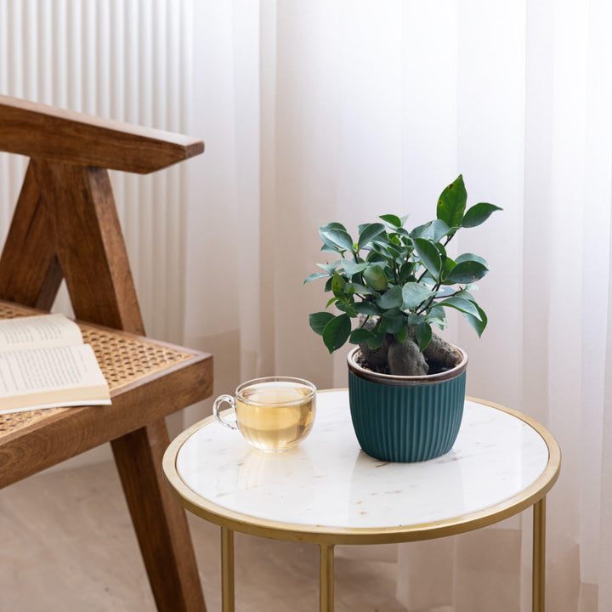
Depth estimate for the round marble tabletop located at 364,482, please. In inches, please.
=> 53.9 inches
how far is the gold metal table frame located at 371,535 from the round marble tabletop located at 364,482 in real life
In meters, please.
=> 0.119 meters
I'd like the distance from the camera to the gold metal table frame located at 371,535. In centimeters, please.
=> 125.5 centimeters
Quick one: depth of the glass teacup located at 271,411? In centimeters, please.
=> 139.9 centimeters
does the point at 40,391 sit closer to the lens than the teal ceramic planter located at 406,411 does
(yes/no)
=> no
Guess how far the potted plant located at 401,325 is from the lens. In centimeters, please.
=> 136.9 centimeters
